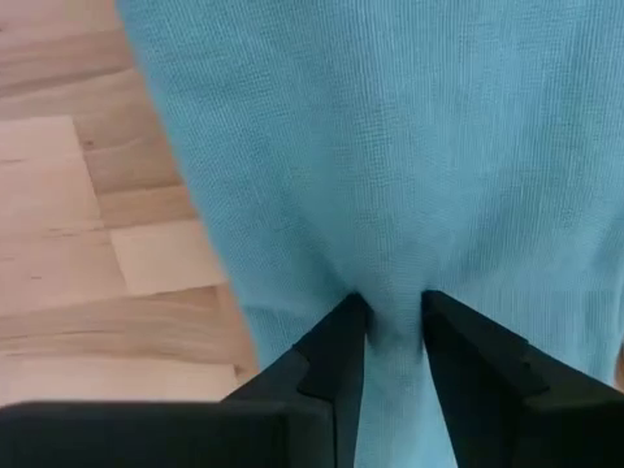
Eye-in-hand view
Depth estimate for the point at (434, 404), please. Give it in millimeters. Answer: 118 millimeters
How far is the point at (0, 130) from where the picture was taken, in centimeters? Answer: 10.1 centimeters
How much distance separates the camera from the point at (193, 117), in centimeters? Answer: 9.6 centimeters
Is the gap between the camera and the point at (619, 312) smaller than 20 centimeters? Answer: yep
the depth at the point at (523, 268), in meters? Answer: 0.110 meters
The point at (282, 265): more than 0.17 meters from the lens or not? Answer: nope
